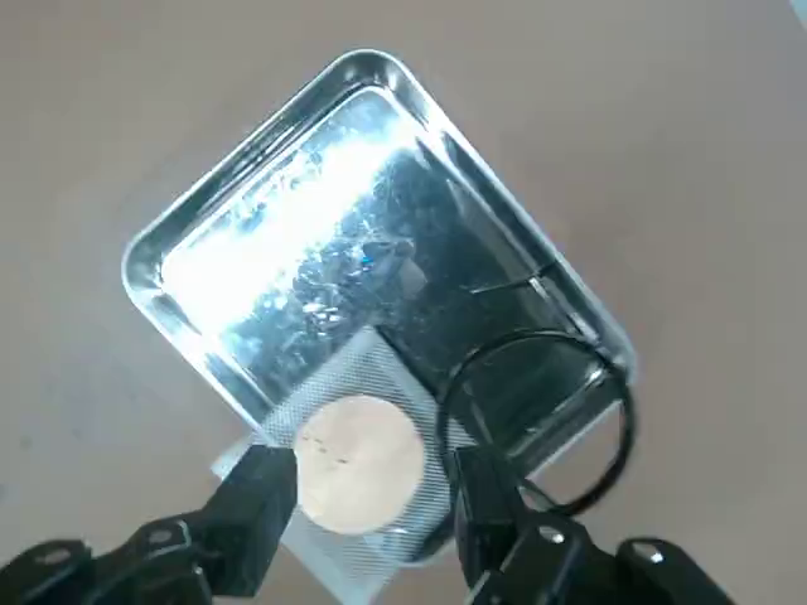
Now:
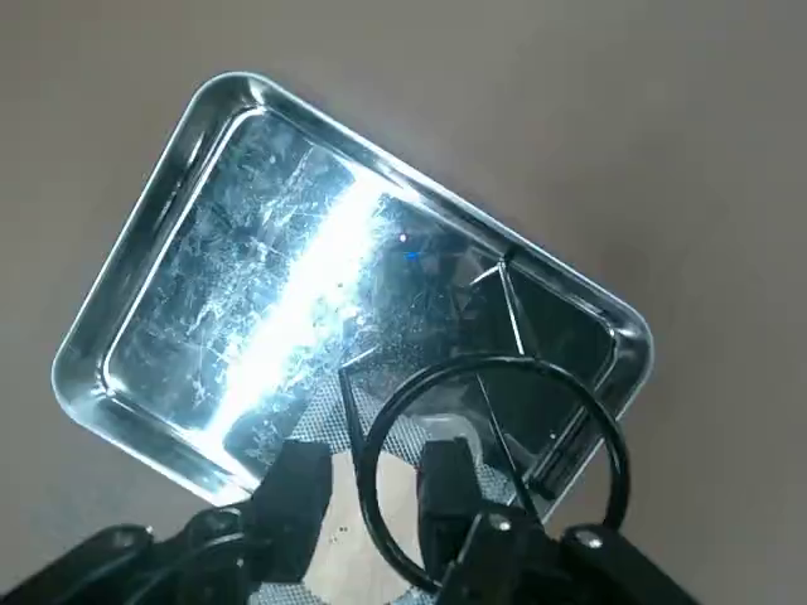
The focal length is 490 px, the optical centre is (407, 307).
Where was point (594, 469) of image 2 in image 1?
[556, 465]
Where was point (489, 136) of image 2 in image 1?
[557, 173]
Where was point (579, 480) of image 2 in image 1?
[542, 471]
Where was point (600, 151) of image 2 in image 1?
[635, 214]
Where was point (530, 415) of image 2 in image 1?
[520, 407]
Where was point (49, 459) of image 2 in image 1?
[82, 332]
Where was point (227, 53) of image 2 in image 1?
[367, 31]
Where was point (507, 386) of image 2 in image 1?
[509, 378]
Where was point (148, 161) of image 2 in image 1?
[267, 97]
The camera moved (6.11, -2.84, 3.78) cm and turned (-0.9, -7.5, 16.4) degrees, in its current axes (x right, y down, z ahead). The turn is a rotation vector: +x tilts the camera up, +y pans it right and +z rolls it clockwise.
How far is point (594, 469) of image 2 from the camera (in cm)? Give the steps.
Match in image 1: (556, 465)
Lens distortion: small
Without the rotation = (556, 465) rotated by (0.9, 7.5, -16.4) degrees = (668, 405)
Shift in x = 668 − 594 = 74 px
Pixels from centre = 668 − 407 = 261 px
Depth = (focal length × move right − pixels from centre × move ahead) ÷ shift = (490 × 6.11 − 261 × 3.78) ÷ 74 = (2993.9 − 986.58) ÷ 74 = 2007.32 ÷ 74 = 27.1 cm
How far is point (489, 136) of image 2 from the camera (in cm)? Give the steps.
Match in image 1: (557, 173)
Lens distortion: small
Without the rotation = (557, 173) rotated by (0.9, 7.5, -16.4) degrees = (582, 110)
Shift in x = 582 − 489 = 93 px
Pixels from centre = 582 − 407 = 175 px
Depth = (focal length × move right − pixels from centre × move ahead) ÷ shift = (490 × 6.11 − 175 × 3.78) ÷ 93 = (2993.9 − 661.5) ÷ 93 = 2332.4 ÷ 93 = 25.1 cm
